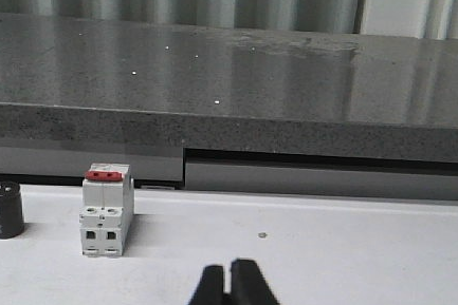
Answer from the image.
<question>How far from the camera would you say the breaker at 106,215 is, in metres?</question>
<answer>0.451 m</answer>
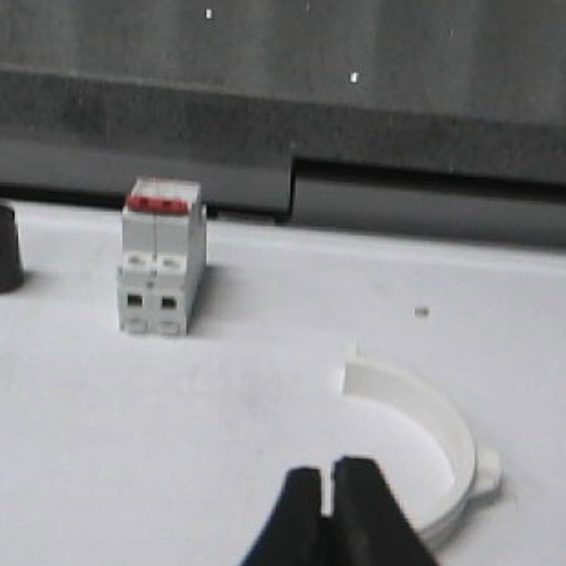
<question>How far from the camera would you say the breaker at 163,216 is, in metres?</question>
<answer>0.465 m</answer>
